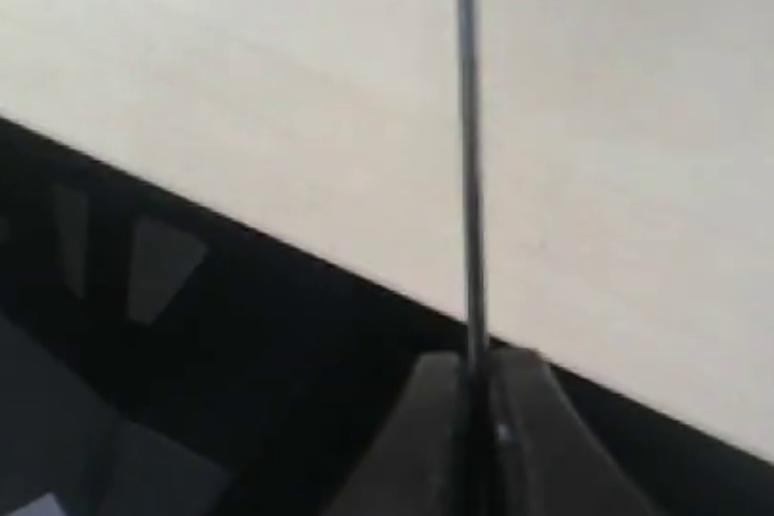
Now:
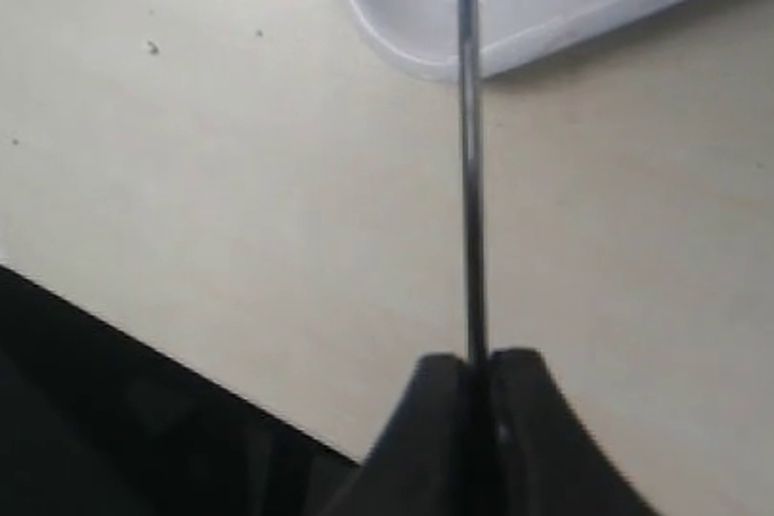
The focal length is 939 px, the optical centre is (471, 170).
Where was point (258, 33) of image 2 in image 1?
out of view
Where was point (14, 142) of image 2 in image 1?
out of view
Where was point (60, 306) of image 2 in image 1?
out of view
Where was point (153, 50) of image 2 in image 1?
out of view
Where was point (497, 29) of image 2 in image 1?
out of view
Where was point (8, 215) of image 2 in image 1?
out of view
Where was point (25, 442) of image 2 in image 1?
out of view
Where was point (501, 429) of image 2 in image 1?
on the gripper
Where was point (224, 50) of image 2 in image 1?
out of view
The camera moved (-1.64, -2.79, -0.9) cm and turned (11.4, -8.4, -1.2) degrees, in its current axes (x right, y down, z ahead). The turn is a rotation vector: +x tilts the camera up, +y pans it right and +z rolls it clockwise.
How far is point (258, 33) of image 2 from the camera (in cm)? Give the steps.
In image 1: out of view, so can't triangulate
Estimated depth ≈ 24.7 cm
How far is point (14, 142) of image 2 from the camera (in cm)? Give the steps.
In image 1: out of view, so can't triangulate
Estimated depth ≈ 30.5 cm
